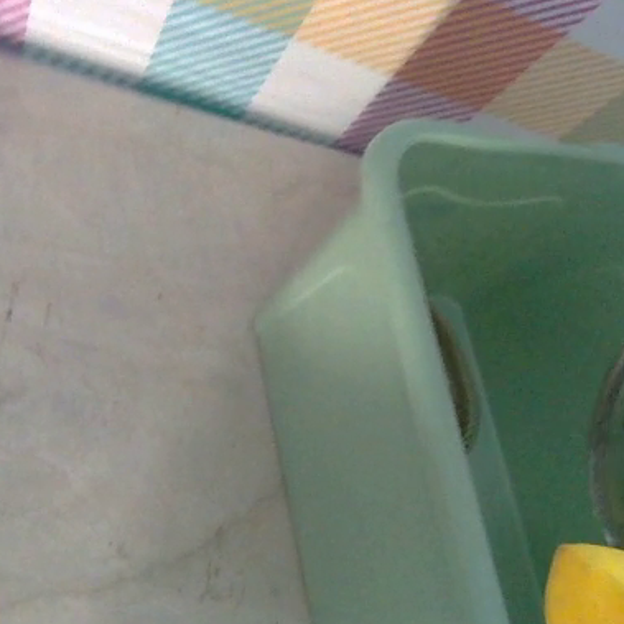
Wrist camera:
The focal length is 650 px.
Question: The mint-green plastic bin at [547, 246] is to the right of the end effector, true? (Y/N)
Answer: Y.

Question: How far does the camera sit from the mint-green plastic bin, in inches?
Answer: 18.4 in.

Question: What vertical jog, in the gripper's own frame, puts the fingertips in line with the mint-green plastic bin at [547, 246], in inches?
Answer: 2.8 in down.

